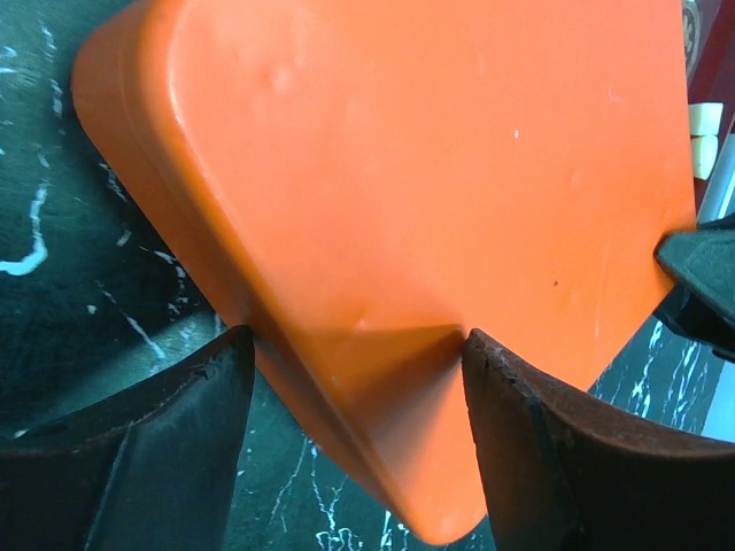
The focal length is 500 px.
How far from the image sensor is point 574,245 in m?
0.166

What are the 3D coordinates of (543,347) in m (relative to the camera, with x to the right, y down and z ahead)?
(0.060, 0.024, 0.169)

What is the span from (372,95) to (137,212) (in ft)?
0.261

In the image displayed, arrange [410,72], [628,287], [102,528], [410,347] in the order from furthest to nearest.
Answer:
1. [628,287]
2. [410,347]
3. [410,72]
4. [102,528]

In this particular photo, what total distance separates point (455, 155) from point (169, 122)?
0.067 meters

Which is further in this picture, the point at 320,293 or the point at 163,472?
the point at 320,293

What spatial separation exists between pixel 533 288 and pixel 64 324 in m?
0.139

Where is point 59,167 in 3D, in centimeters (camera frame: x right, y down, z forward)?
(-8.0, -2.8, 12.7)

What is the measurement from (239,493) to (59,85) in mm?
148

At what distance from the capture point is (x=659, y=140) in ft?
0.612

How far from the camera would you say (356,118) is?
103mm

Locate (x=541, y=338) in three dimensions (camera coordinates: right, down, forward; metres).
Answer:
(0.058, 0.021, 0.166)

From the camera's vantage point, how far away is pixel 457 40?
0.115 m

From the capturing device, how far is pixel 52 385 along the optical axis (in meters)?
0.138

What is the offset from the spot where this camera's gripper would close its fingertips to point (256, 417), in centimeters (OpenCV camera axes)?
(-3.8, 3.4, 3.5)

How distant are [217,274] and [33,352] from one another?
0.061 m

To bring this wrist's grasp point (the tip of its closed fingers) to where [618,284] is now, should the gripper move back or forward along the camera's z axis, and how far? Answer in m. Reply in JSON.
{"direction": "forward", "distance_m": 0.043}

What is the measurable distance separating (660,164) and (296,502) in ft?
0.655

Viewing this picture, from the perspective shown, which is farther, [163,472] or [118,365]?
[118,365]

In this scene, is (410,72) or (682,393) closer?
(410,72)

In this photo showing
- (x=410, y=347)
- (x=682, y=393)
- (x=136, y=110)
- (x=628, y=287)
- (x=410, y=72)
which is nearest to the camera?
(x=136, y=110)

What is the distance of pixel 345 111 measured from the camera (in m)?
0.101

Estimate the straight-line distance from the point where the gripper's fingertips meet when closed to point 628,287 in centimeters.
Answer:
11.9

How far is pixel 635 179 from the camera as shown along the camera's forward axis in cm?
18.2

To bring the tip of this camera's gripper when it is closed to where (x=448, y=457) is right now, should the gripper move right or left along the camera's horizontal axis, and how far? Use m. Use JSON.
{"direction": "right", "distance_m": 0.028}

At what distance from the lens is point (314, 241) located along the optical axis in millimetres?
104

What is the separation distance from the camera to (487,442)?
11.7cm
